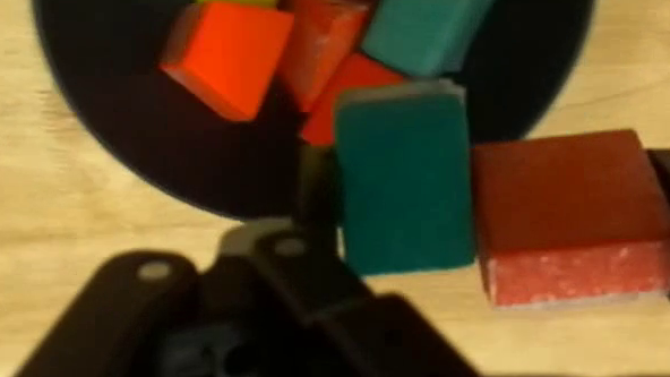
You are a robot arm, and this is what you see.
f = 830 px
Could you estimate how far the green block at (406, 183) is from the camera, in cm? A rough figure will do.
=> About 16 centimeters.
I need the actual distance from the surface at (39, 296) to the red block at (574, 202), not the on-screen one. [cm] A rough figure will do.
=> About 32 centimeters.
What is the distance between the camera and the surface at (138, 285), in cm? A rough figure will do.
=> About 11 centimeters.
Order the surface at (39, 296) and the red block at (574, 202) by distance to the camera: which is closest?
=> The red block at (574, 202).
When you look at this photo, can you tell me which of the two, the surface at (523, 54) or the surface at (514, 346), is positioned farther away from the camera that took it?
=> The surface at (514, 346).
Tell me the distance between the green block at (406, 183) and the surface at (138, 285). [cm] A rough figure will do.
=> About 6 centimeters.
